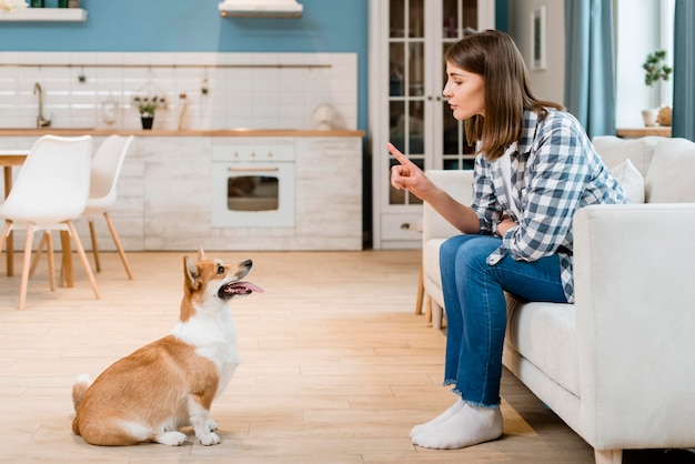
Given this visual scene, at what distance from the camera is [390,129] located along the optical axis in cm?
675

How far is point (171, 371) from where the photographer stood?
90.0 inches

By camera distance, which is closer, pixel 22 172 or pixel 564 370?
pixel 564 370

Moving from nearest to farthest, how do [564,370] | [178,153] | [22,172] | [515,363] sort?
[564,370] < [515,363] < [22,172] < [178,153]

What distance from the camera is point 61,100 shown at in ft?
23.1

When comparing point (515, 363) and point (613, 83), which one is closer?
point (515, 363)

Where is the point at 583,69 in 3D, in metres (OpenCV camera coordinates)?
(1.19, -0.82, 4.79)

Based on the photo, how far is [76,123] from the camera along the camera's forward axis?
705 cm

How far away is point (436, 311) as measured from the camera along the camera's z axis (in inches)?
151

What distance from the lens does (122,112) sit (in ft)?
23.2

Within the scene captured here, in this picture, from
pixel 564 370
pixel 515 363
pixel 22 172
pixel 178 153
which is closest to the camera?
pixel 564 370

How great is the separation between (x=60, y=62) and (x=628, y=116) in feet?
13.6

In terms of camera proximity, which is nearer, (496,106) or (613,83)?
(496,106)

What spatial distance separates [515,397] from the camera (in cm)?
277

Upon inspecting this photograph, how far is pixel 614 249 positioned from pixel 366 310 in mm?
2471

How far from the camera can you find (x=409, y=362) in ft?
10.6

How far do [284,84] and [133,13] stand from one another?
122 centimetres

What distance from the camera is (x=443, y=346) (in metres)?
3.50

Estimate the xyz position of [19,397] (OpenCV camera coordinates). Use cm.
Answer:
(-96, 48, 276)

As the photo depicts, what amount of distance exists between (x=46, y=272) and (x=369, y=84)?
9.41 feet

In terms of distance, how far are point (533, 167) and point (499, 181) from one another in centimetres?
27

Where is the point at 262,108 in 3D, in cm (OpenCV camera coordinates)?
(-64, -94, 716)

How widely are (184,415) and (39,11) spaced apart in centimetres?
520
